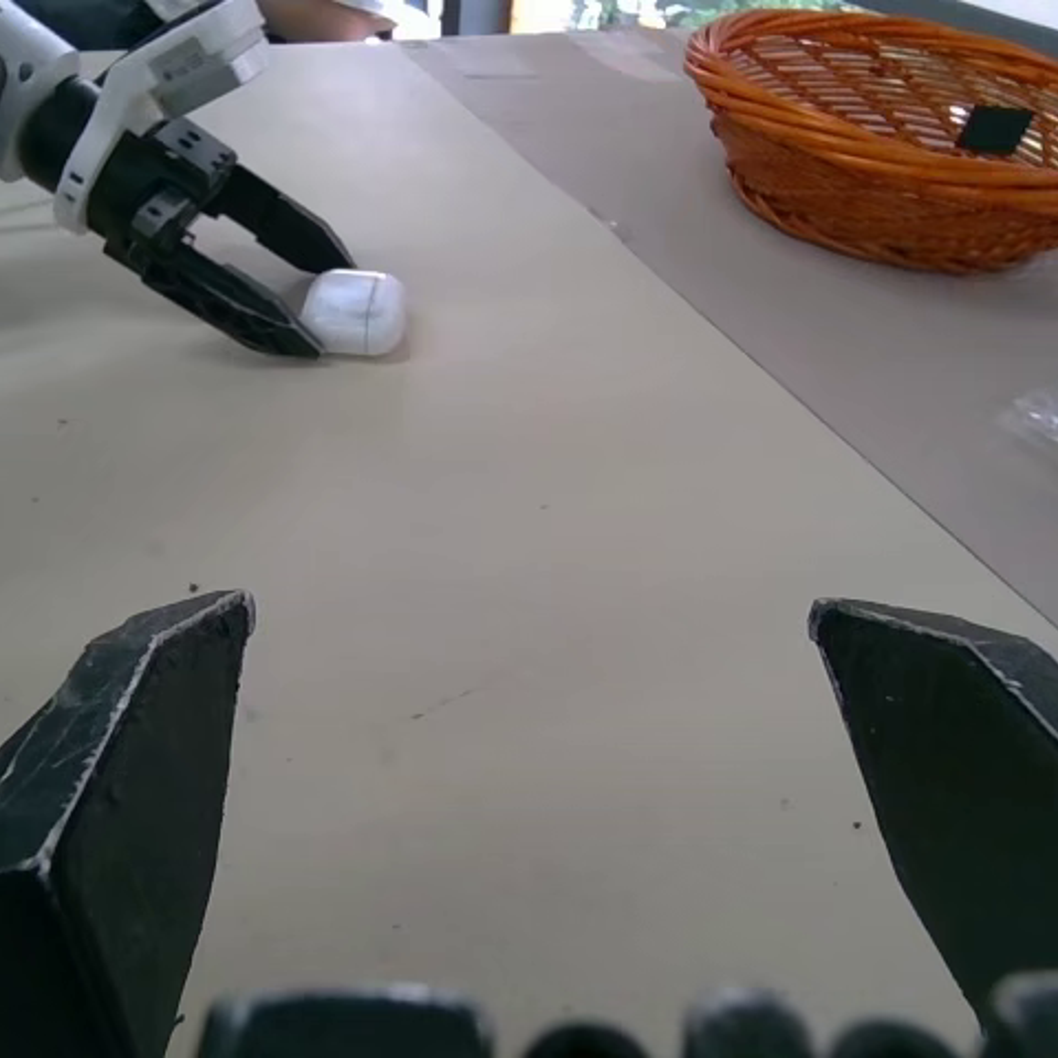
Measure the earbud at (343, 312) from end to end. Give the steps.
Real span ≈ 4.4 cm
Edge pixels: (300, 312), (404, 312)
Apparent span = 404 - 300 = 104 px
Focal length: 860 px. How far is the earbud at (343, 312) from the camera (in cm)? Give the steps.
Distance from the camera = focal length * real span / apparent span = 860 * 4.4 / 104 = 36.4 cm
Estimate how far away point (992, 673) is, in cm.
7.2
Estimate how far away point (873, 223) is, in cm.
44.2
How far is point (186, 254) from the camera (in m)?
0.343
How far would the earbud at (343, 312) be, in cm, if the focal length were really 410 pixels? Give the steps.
Distance from the camera = focal length * real span / apparent span = 410 * 4.4 / 104 = 17.3 cm
